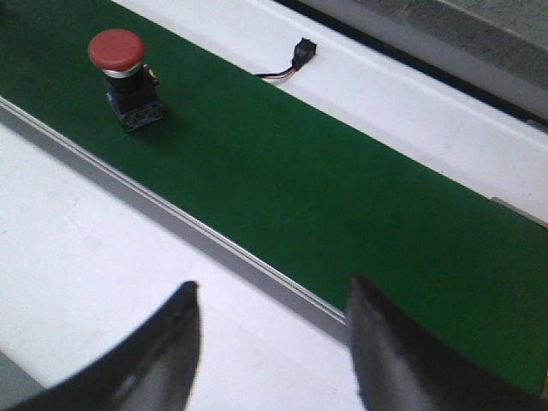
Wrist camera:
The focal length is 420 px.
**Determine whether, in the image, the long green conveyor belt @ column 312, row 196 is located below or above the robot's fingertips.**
In the image, the long green conveyor belt @ column 312, row 196 is above the robot's fingertips.

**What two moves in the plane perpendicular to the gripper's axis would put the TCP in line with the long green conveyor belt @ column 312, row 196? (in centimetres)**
It's 2.8 cm to the right and 4.6 cm down in the gripper's frame.

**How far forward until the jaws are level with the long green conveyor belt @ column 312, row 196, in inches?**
Roughly 8.4 in ahead of the tips.

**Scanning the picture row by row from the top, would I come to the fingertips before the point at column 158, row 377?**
Yes.

